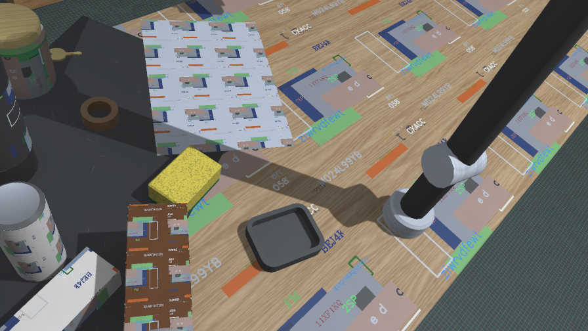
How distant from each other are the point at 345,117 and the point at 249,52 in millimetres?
211

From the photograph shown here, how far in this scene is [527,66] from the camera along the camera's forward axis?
432mm

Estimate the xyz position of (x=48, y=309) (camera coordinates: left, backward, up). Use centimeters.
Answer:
(25.0, -46.2, -14.7)

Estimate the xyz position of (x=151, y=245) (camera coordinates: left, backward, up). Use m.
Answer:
(0.149, -0.474, -0.084)

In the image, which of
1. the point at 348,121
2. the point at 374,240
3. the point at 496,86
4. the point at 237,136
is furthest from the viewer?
the point at 348,121

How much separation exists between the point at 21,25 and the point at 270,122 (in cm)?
36.3

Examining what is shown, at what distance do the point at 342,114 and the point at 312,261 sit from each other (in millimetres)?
284

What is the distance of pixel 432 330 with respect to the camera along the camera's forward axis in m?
1.340

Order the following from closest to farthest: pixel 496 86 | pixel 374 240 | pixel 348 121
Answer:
pixel 496 86
pixel 374 240
pixel 348 121

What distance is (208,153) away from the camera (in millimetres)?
671

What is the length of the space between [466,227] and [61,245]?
22.18 inches

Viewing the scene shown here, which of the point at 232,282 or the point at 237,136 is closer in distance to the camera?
the point at 232,282

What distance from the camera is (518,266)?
1.548 meters

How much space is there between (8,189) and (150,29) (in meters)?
0.446

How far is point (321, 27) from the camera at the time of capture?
912mm

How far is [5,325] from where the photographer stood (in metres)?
0.445

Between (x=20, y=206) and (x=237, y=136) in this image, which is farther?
(x=237, y=136)

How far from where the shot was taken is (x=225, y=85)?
0.758 m

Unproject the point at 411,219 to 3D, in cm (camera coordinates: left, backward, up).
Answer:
(-16.7, -64.6, -7.6)

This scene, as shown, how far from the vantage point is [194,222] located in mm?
602

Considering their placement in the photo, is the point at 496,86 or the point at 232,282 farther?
the point at 232,282

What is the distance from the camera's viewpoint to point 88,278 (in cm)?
48.9

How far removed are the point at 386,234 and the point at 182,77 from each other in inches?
16.16
